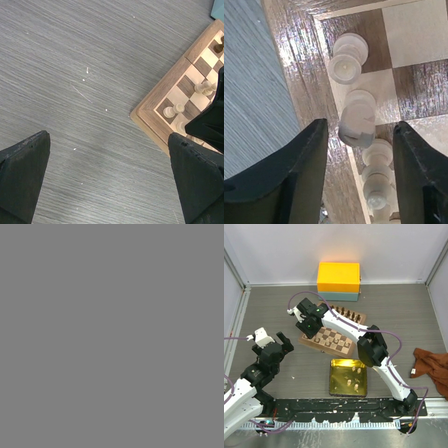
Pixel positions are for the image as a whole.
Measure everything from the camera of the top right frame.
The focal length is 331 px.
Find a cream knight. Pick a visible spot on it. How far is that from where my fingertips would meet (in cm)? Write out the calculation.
Where the fingertips would meet: at (358, 125), depth ≈ 14.9 cm
Cream knight: at (356, 120), depth ≈ 14.9 cm
Forward = object depth - fingertip depth = 14.9 - 14.9 = 0.0 cm
Right of the fingertips ≈ -0.1 cm
Down from the fingertips ≈ -0.3 cm
Straight-line distance = √(forward² + right² + down²) = √(0.0² + (-0.1)² + (-0.3)²) = 0.3 cm
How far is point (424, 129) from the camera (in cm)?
18.0
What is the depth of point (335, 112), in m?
0.179
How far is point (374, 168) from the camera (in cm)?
18.0
